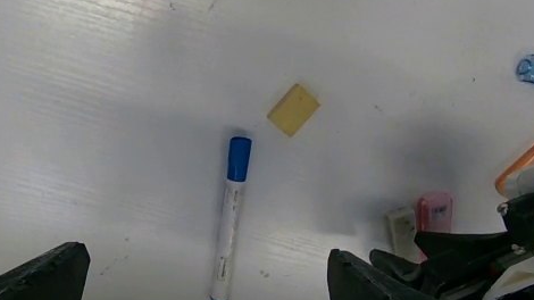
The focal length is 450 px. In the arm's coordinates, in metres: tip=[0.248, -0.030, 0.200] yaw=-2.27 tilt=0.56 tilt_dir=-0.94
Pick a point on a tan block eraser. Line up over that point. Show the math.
Tan block eraser: at (297, 106)
Spot straight below the gripper: (178, 143)
Offset right in the picture ≈ 0.085 m
Offset up in the picture ≈ 0.027 m
Picture right, in the arm's axes = (cos(yaw), sin(yaw)) = (cos(-2.27), sin(-2.27)) = (-0.644, -0.765)
Picture up, in the arm's axes = (-sin(yaw), cos(yaw)) = (0.765, -0.644)
Move = offset right × picture right + offset up × picture up = 0.085 × (-0.644, -0.765) + 0.027 × (0.765, -0.644) = (-0.034, -0.082) m
Target = tip + move = (0.248, -0.030) + (-0.034, -0.082) = (0.214, -0.112) m
Length of the move = √((-0.034)² + (-0.082)²) = 0.089 m
Lined up already (within 0.02 m)? 0.089 ≥ 0.02, so no
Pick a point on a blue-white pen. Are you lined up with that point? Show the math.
Blue-white pen: at (239, 151)
Spot straight below the gripper: (178, 143)
Offset right in the picture ≈ 0.044 m
Offset up in the picture ≈ -0.005 m
Picture right, in the arm's axes = (cos(yaw), sin(yaw)) = (cos(-2.27), sin(-2.27)) = (-0.644, -0.765)
Picture up, in the arm's axes = (-sin(yaw), cos(yaw)) = (0.765, -0.644)
Move = offset right × picture right + offset up × picture up = 0.044 × (-0.644, -0.765) + (-0.005) × (0.765, -0.644) = (-0.032, -0.030) m
Target = tip + move = (0.248, -0.030) + (-0.032, -0.030) = (0.216, -0.060) m
Length of the move = √((-0.032)² + (-0.030)²) = 0.044 m
Lined up (within 0.02 m)? 0.044 ≥ 0.02, so no
